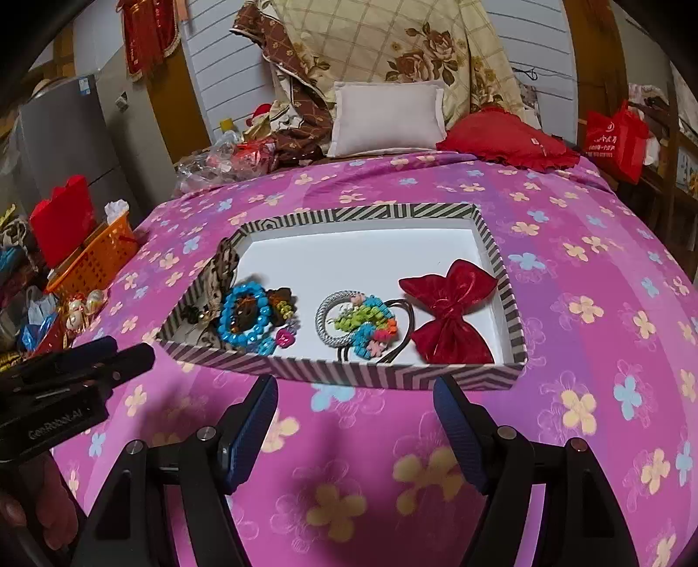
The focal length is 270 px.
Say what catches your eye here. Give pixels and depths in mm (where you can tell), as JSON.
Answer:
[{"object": "red bow", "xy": [449, 314], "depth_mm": 202}, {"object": "striped box", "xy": [393, 377], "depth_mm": 172}, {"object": "bed", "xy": [589, 349]}]

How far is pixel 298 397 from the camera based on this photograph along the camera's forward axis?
198 millimetres

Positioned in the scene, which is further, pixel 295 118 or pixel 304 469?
pixel 295 118

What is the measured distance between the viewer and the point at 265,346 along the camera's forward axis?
236 mm

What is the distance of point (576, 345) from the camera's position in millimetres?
173

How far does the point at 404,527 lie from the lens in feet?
0.391

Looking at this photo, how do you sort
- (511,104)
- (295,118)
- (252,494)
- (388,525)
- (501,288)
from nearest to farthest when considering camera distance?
(388,525) → (252,494) → (501,288) → (511,104) → (295,118)

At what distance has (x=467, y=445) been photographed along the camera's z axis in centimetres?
7.6

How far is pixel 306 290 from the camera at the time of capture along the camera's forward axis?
28.4 centimetres

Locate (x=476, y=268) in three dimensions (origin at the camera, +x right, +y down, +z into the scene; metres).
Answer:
(0.111, -0.037, 0.221)

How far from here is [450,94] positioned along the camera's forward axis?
2.358 feet

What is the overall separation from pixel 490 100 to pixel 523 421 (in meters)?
1.039

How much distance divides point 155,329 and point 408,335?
1.064 ft

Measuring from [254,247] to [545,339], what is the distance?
0.386 metres

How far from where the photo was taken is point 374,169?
49.0cm

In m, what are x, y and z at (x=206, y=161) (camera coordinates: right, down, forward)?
(-0.603, -0.615, 0.870)

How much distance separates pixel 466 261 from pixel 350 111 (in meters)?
0.888

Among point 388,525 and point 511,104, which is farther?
point 511,104
